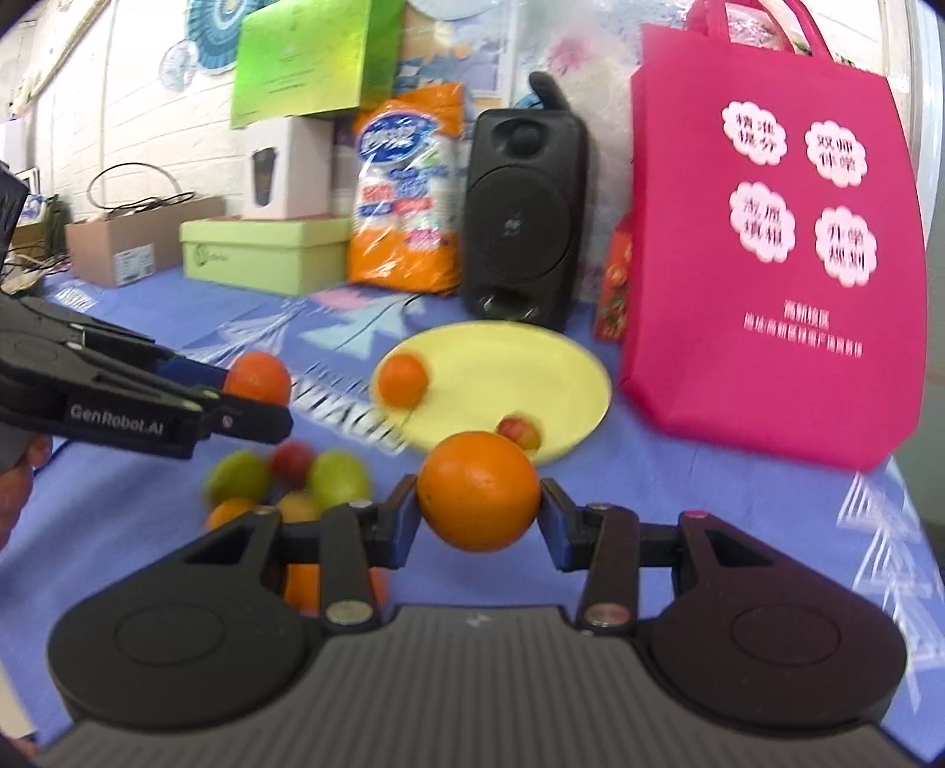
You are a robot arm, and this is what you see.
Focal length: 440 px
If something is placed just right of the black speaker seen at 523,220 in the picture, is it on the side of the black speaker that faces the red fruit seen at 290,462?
No

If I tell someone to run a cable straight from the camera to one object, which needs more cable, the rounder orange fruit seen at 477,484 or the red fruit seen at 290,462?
The red fruit

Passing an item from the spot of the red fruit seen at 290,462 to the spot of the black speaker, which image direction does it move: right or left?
Right

